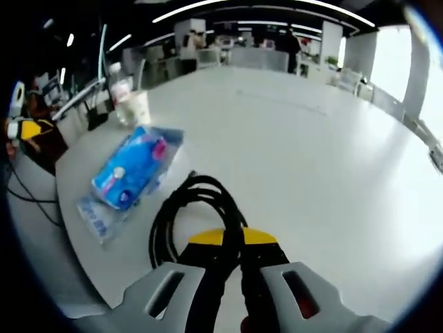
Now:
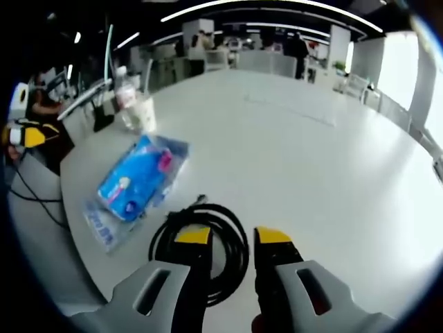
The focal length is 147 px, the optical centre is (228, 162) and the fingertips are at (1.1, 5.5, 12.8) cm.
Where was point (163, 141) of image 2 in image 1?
[157, 131]
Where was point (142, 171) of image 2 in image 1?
[137, 160]
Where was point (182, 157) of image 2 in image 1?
[176, 145]
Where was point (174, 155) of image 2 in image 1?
[169, 143]
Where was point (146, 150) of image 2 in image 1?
[140, 140]
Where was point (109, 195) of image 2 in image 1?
[103, 186]
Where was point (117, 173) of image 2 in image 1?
[111, 163]
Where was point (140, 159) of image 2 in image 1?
[134, 148]
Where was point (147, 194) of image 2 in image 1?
[141, 183]
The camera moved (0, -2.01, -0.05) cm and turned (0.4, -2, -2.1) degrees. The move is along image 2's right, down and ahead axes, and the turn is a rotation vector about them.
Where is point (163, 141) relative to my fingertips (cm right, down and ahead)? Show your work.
Same point in image 1: (157, 131)
Lens distortion: too large to triangulate
Depth ≈ 22.5 cm
Right of the camera ≈ -10.9 cm
Down from the camera ≈ -3.5 cm
From the fingertips = (right, down, depth) − fingertips = (-10.9, -3.5, 22.5) − (1.1, 5.5, 12.8) = (-12.0, -9.0, 9.7) cm
Between the fingers? no
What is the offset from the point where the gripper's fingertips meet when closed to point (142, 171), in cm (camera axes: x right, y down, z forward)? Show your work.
Same point in image 1: (137, 160)
Lens distortion: too large to triangulate
Depth ≈ 20.2 cm
Right of the camera ≈ -13.4 cm
Down from the camera ≈ 1.3 cm
From the fingertips = (right, down, depth) − fingertips = (-13.4, 1.3, 20.2) − (1.1, 5.5, 12.8) = (-14.5, -4.2, 7.4) cm
Between the fingers? no
